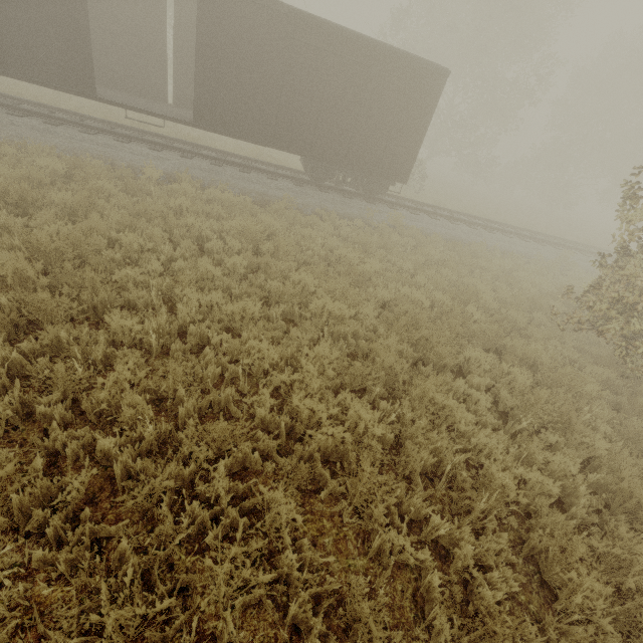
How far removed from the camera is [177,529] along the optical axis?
9.03ft

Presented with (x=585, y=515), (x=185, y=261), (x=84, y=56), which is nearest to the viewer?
(x=585, y=515)

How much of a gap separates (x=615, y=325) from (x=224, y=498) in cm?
811

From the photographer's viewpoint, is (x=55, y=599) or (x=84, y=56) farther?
(x=84, y=56)

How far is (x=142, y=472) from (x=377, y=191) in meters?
12.8

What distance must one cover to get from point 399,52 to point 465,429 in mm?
11536

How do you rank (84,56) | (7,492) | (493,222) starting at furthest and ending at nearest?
(493,222), (84,56), (7,492)

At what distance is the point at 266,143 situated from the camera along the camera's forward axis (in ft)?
36.3

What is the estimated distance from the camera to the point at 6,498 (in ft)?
9.05

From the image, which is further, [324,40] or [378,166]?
[378,166]

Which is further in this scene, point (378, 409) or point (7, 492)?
point (378, 409)

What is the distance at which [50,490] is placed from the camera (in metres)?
2.86

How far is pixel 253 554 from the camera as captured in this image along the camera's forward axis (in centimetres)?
282

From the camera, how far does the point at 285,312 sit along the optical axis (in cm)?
629

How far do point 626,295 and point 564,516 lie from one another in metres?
5.12

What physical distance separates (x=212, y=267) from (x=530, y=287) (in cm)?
979

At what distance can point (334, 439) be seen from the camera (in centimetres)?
406

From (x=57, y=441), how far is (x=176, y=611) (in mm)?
1906

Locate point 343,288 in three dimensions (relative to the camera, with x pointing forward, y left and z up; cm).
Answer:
(739, -50, 75)

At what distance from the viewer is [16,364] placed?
3.75m

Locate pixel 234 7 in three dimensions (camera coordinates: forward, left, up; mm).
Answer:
(9062, 2450, 8850)

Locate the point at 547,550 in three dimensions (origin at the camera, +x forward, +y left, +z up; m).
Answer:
(3.60, -2.53, -2.56)

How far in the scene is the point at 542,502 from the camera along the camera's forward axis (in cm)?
404
